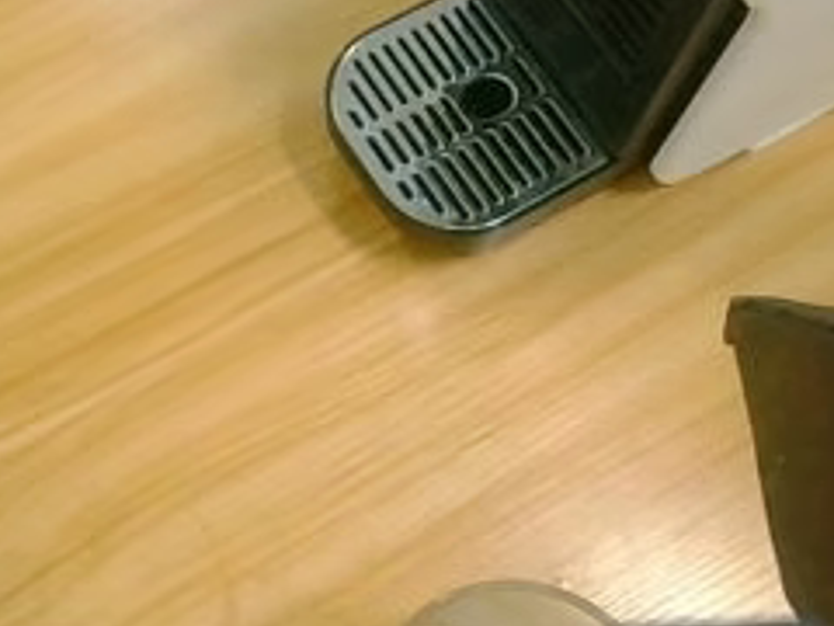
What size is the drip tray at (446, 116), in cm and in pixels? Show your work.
Actual size: about 8.3 cm
Opposite edges: (380, 26), (526, 216)
Size in the image = sqrt((526 - 380)^2 + (216 - 26)^2) = 240 px
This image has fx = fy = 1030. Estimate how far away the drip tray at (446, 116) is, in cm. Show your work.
Depth = focal length * actual size / size in the image = 1030 * 8.3 / 240 = 35.6 cm
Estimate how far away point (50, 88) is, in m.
0.365
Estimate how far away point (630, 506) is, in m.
0.339
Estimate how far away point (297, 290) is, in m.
0.351
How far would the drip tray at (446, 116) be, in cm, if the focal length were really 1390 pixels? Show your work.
Depth = focal length * actual size / size in the image = 1390 * 8.3 / 240 = 48.1 cm
